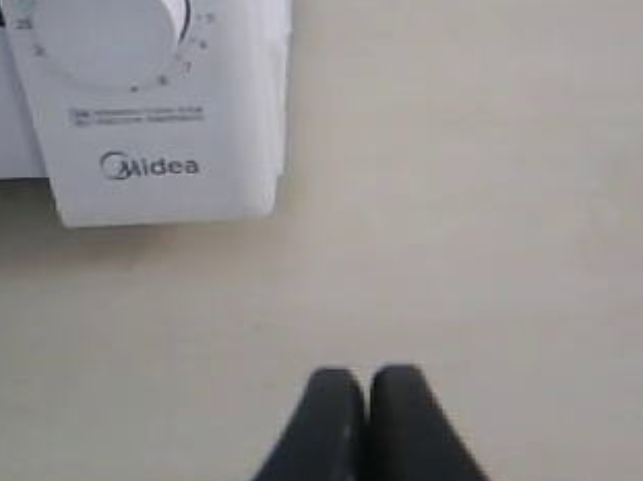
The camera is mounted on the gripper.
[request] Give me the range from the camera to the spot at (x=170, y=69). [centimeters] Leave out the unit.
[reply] 34.2
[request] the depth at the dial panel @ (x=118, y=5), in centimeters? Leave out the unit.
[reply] 31.3
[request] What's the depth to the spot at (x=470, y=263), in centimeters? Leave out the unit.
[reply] 38.6
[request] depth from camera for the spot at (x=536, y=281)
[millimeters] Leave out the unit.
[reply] 376
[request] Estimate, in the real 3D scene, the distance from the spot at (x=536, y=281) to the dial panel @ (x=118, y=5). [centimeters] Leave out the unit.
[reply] 17.8
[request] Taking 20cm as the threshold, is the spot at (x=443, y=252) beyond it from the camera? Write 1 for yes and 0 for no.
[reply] 1
